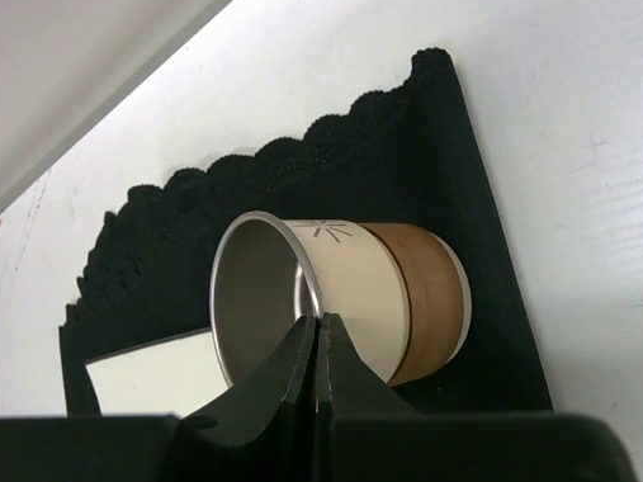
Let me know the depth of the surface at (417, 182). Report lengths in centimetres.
Somewhere near 22.7 centimetres.
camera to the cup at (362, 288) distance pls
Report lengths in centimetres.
I'd say 16.0 centimetres.
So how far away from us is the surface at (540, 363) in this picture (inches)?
Roughly 7.4 inches.
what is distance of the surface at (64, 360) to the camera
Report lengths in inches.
The depth is 19.2 inches.
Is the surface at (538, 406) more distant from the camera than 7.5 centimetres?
Yes.
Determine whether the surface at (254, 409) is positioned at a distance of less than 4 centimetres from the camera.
No.
